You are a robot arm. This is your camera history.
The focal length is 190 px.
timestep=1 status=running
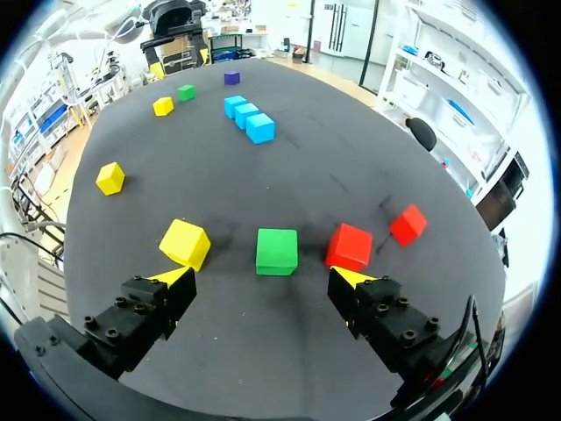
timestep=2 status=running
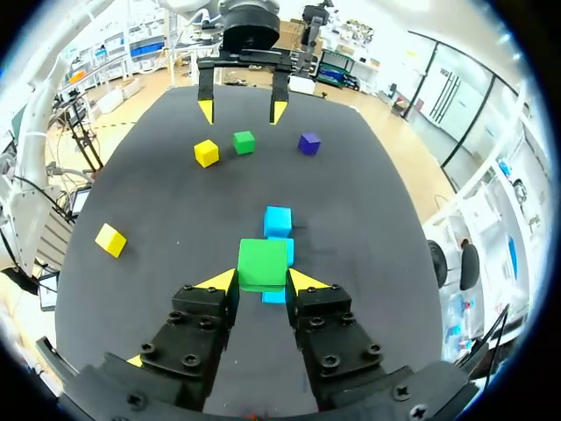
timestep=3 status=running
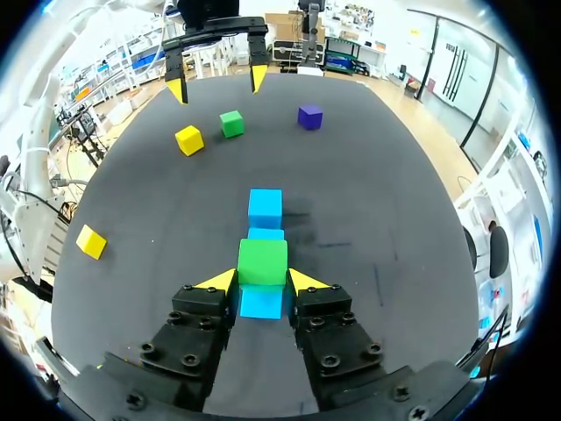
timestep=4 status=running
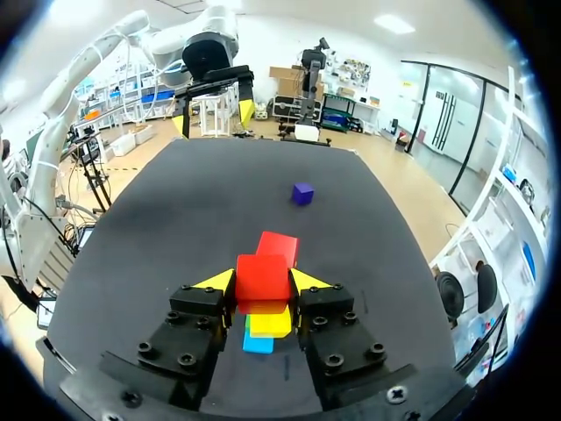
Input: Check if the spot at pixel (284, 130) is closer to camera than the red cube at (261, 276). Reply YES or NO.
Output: NO
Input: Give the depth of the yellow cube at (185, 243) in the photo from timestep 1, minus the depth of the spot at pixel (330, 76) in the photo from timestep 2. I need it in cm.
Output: -279.2 cm
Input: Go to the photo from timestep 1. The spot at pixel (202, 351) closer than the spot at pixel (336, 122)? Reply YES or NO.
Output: YES
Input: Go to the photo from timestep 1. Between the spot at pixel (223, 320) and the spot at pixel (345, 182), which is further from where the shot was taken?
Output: the spot at pixel (345, 182)
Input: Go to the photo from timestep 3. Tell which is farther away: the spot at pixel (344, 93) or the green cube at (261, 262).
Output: the spot at pixel (344, 93)
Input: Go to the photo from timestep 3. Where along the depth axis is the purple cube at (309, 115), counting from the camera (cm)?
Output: 26.3 cm
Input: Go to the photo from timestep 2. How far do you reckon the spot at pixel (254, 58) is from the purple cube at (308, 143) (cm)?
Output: 18.8 cm
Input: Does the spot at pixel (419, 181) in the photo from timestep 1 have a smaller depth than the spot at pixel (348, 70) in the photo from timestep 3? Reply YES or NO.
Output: YES
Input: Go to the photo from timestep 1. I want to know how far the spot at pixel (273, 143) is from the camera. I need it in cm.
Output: 24.9 cm
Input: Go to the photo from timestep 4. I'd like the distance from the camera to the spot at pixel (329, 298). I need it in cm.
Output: 6.7 cm
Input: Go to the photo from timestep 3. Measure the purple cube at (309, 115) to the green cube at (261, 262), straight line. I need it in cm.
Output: 24.7 cm
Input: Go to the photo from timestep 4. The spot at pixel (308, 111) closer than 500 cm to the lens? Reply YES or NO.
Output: YES
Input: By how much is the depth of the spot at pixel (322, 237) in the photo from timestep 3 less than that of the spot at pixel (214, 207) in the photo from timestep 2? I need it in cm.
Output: 7.4 cm
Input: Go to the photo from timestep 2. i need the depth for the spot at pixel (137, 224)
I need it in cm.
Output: 21.7 cm
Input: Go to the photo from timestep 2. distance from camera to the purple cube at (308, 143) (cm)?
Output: 33.5 cm
